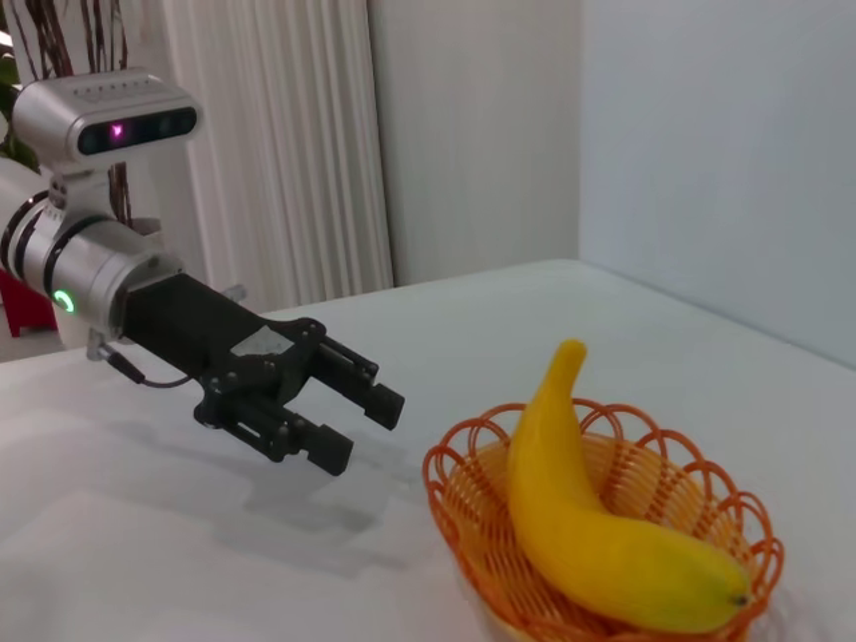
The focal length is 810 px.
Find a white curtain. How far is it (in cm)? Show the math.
Location: (269, 149)
Edge pixels: (189, 158), (376, 140)
Span in pixels = √((376 - 189)² + (158 - 140)²) = 188 px
Physical span ≈ 42.2 cm
Distance from the camera = focal length × physical span / span in pixels = 810 × 42.2 / 188 = 181.8 cm
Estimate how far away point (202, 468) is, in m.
0.475
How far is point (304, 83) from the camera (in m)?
1.806
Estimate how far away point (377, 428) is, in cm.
50.7
